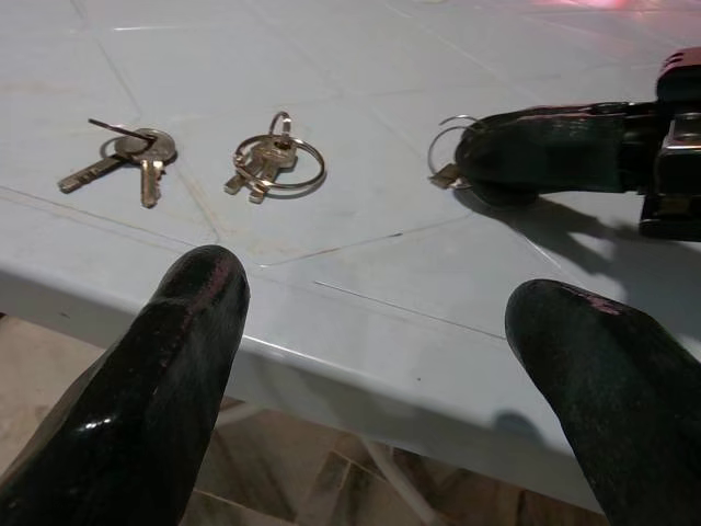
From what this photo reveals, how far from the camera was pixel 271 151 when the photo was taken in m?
0.208

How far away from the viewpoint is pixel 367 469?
818 mm

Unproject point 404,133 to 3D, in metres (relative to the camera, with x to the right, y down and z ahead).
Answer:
(0.029, -0.071, 0.238)

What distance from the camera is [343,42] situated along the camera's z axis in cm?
31.0

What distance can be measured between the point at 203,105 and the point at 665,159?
0.685ft

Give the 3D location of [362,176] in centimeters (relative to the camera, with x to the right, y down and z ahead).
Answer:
(0.5, -4.1, 20.8)

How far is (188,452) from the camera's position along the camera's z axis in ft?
0.231

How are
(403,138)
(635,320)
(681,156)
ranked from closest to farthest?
(635,320)
(681,156)
(403,138)

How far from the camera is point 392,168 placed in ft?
0.705

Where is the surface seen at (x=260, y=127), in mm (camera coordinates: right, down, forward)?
(-47, -71, 227)

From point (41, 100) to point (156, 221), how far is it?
11.4 cm

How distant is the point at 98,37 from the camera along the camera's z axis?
27.5cm

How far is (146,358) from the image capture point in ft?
0.203

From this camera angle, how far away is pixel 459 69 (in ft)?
0.991

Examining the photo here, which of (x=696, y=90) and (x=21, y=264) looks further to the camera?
(x=21, y=264)

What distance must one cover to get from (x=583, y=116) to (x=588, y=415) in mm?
115

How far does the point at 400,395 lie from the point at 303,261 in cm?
6.2

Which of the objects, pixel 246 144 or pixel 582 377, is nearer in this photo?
pixel 582 377

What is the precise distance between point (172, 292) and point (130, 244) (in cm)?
10.4

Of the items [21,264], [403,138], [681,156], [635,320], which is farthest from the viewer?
[403,138]

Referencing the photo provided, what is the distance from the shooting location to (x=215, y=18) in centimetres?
31.2

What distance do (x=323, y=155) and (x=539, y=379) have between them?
157mm

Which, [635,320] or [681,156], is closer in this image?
[635,320]
